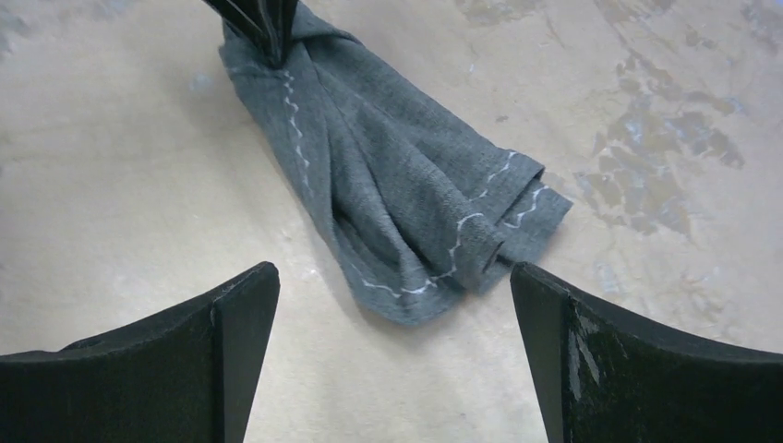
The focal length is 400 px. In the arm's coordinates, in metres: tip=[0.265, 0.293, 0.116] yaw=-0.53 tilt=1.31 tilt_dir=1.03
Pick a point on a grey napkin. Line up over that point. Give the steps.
Grey napkin: at (430, 205)
Going straight down, the gripper lands at: (385, 317)
Gap right in the image ≈ 0.024 m
Gap up in the image ≈ 0.059 m
Image right, in the arm's axes = (cos(yaw), sin(yaw)) = (cos(-0.53), sin(-0.53)) = (0.863, -0.506)
Image up, in the arm's axes = (-sin(yaw), cos(yaw)) = (0.506, 0.863)
Move = gap right * image right + gap up * image up = 0.024 * (0.863, -0.506) + 0.059 * (0.506, 0.863) = (0.051, 0.039) m
New position = tip + move = (0.265, 0.293) + (0.051, 0.039) = (0.316, 0.332) m
Length of the move = sqrt(0.051^2 + 0.039^2) = 0.064 m
Lined up already (within 0.02 m)? 0.064 >= 0.02, so no
